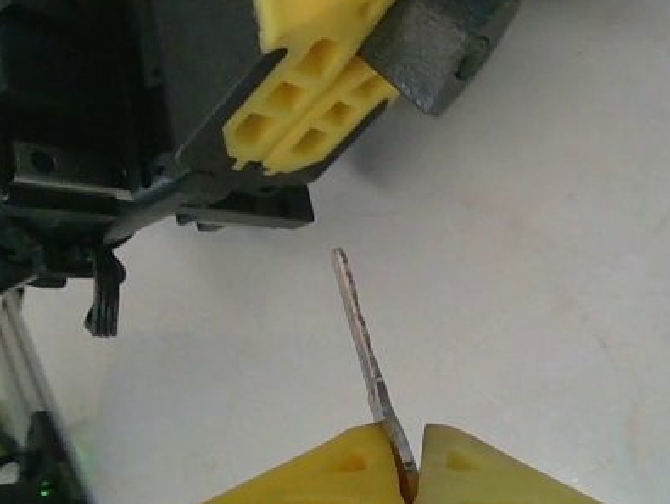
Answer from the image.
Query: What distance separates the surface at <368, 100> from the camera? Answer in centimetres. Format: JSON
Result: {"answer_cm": 17.7}
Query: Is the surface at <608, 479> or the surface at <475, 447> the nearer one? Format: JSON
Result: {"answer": "surface at <475, 447>"}
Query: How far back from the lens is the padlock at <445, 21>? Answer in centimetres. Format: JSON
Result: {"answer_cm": 14.5}
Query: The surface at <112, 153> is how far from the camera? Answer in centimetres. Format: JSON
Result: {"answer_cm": 17.4}
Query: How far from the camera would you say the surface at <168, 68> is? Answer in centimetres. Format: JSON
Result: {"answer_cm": 15.8}
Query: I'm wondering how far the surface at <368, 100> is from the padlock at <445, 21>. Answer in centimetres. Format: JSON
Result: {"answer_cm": 3.7}
